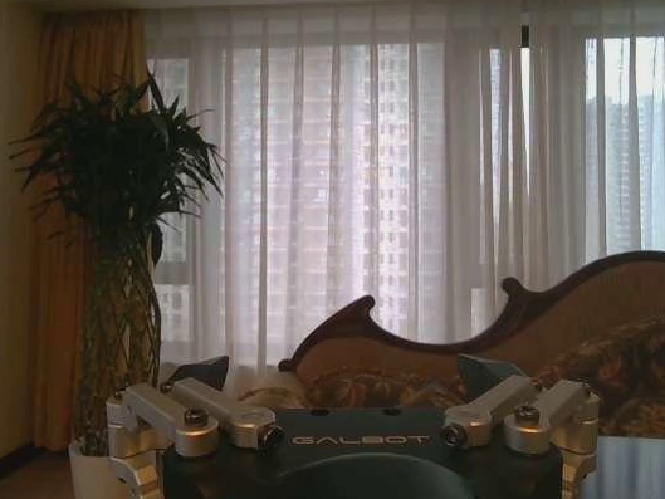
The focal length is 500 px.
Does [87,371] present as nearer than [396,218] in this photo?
Yes

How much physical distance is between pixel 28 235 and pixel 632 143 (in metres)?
3.073

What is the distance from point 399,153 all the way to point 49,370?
2.078 meters

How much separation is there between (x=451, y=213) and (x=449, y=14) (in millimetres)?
1017

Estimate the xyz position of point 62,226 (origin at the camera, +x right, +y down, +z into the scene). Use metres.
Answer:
(-1.366, -0.114, 2.449)

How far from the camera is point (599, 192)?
2506mm

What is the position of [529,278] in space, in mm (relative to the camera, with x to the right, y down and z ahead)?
(981, 144, 2487)

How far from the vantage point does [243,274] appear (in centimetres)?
256.9

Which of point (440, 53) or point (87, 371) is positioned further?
point (440, 53)

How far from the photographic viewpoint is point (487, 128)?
251.7 cm

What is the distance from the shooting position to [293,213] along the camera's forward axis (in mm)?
2559

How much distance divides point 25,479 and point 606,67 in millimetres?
3461

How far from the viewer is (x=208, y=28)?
8.531 feet

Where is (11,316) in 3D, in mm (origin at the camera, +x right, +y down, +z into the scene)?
(-1557, 324, 2339)

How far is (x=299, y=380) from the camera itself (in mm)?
1847

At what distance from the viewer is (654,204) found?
248.7 cm

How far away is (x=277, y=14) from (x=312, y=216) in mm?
1080

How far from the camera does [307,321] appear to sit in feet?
8.293

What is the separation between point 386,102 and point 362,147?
0.860ft

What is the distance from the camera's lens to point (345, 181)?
2548mm
